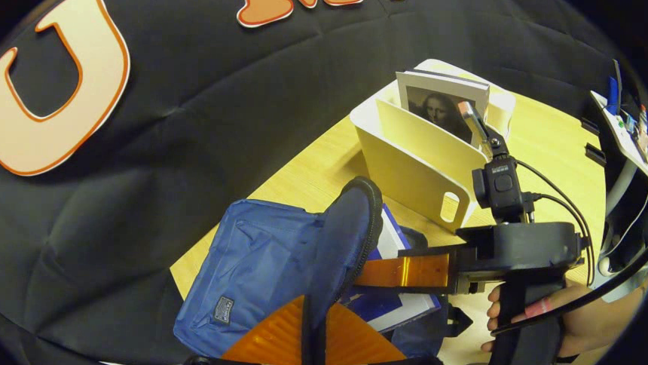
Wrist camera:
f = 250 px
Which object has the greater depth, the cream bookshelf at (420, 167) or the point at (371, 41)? That's the point at (371, 41).
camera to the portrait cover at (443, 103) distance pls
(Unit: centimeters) 37.1 centimeters.
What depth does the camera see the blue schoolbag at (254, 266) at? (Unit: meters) 0.350 meters.
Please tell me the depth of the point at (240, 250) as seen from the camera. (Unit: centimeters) That's 37.5 centimeters.
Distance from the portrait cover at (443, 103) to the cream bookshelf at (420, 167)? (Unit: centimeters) Best guess: 15.0 centimeters.
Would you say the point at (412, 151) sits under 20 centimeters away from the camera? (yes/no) No.
